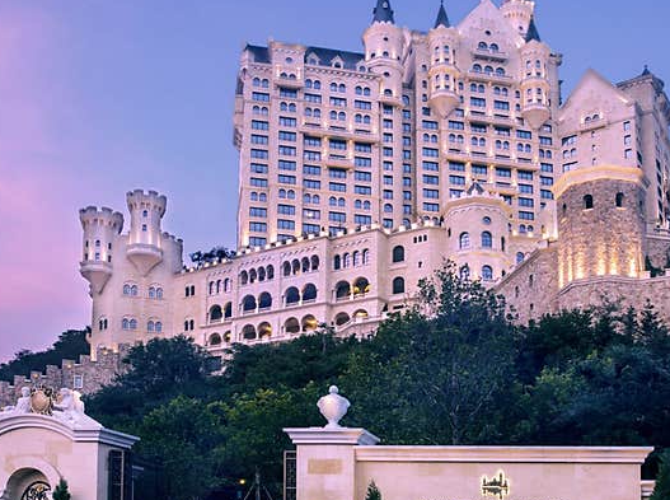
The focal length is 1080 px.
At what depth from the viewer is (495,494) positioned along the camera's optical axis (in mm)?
22876

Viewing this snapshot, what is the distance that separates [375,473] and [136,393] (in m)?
53.9

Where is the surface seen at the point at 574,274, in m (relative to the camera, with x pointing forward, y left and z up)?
(65.22, -14.47, -1.47)

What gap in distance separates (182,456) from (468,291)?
45.3 ft

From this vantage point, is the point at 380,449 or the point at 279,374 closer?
the point at 380,449

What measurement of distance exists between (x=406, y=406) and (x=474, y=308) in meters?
6.40

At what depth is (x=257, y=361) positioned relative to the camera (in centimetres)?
7564

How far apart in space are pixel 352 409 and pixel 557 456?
797 inches

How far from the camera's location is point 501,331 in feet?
134

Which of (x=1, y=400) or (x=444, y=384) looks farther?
(x=1, y=400)

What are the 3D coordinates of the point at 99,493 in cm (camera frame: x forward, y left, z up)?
(2613, 571, -589)

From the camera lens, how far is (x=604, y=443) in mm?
32432

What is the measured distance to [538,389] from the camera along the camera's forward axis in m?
39.0

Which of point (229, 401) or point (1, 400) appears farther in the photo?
point (1, 400)

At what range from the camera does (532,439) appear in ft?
114

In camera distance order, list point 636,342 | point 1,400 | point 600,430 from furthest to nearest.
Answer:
point 1,400, point 636,342, point 600,430

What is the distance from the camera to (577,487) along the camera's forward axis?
75.2 ft

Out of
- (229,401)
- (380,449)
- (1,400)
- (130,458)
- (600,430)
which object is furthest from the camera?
(1,400)

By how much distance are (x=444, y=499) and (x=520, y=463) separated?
1.81 meters

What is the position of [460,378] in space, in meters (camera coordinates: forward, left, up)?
(34.82, -4.08, -4.16)

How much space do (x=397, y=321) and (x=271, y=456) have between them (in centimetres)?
1021

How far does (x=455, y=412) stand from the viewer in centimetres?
3384

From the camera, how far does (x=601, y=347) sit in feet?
172
